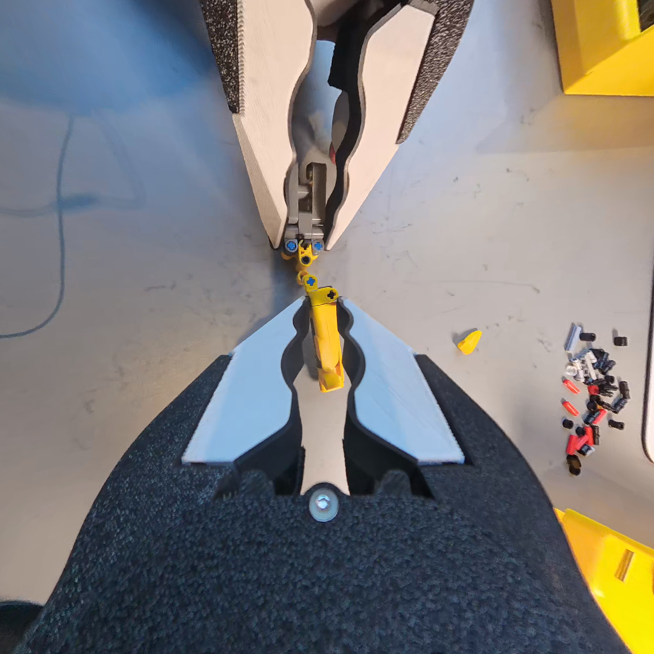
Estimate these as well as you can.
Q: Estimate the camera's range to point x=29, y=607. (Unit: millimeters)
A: 137 millimeters
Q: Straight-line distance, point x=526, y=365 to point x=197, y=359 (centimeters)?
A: 24.5 centimeters
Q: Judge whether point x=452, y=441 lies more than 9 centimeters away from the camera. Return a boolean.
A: False
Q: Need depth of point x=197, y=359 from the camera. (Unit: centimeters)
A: 15.9 centimeters
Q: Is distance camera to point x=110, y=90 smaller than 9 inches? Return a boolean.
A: True
